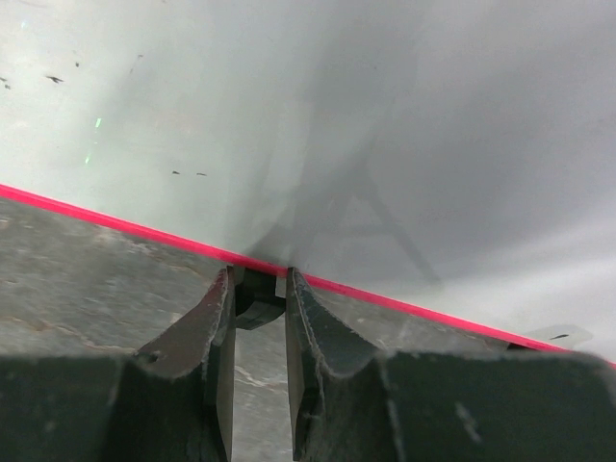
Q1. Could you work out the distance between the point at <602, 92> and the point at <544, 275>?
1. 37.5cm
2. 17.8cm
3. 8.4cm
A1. 3

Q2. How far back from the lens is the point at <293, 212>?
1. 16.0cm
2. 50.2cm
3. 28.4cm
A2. 1

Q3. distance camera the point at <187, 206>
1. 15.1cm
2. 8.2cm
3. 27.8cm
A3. 1

